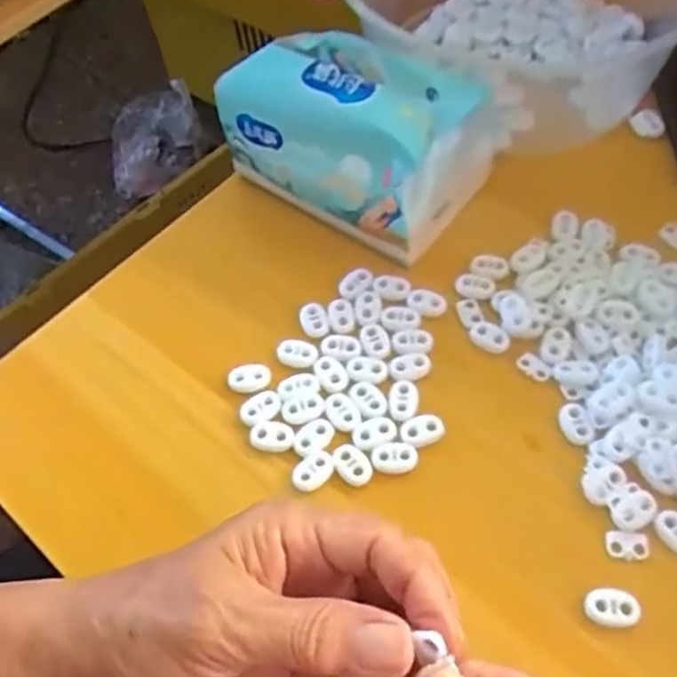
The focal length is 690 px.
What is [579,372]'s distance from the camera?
0.36 metres

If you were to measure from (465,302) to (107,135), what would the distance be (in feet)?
3.47

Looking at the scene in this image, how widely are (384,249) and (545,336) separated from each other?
0.345ft

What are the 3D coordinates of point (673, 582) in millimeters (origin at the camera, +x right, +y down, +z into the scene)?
(149, 109, 305)

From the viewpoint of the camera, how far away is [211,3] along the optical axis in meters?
1.14

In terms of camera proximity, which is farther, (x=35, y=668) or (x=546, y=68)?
(x=546, y=68)

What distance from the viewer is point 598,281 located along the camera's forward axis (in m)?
0.38

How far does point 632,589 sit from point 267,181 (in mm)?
300

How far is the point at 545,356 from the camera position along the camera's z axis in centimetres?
36.8

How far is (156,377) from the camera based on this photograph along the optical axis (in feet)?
1.27

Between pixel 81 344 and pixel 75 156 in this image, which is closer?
pixel 81 344

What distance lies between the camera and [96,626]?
9.46 inches

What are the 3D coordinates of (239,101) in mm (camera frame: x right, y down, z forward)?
(-58, -138, 405)

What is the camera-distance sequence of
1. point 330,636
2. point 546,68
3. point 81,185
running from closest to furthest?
point 330,636, point 546,68, point 81,185

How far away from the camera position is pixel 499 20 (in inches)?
19.96

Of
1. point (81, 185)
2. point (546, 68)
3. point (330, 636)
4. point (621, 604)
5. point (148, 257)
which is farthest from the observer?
point (81, 185)

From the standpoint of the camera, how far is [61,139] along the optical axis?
1.31m

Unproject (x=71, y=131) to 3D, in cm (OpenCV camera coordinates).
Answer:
(-50.4, -39.2, 131.3)

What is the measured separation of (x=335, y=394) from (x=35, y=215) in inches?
39.57

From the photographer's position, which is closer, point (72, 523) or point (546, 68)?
point (72, 523)

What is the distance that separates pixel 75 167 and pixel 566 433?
118.6 centimetres

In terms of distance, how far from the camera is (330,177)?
1.301 ft
